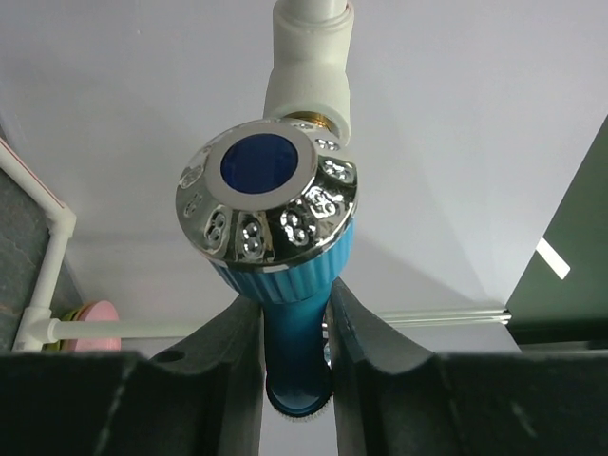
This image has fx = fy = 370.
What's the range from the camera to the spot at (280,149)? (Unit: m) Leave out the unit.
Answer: 0.083
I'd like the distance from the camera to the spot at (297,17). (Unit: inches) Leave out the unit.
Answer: 5.6
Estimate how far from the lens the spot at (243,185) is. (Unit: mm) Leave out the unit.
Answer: 80
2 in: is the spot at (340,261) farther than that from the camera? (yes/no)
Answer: Yes
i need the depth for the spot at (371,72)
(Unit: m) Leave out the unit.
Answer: 0.537
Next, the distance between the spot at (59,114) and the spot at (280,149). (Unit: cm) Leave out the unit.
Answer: 57.9
